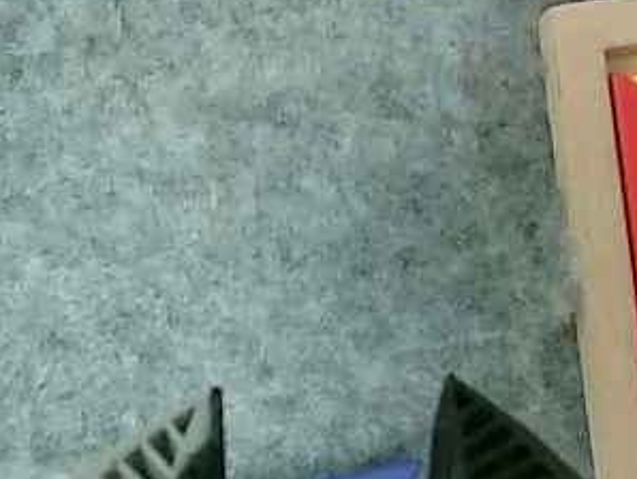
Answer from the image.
How much distance separates the camera from the tray at <580, 193>? Roughly is fine. Write numbers in words.
Seven inches.

From this vantage point, how far off is point <176, 152>? Roughly is fine. Write numbers in words.
Seven inches.

Compute the depth of point <432, 50> in camera coordinates. Roughly is fine. Write numbers in words.
Seven inches.

I need to know: is point <50, 41> over 10 inches from the camera? Reply YES or NO.
NO.

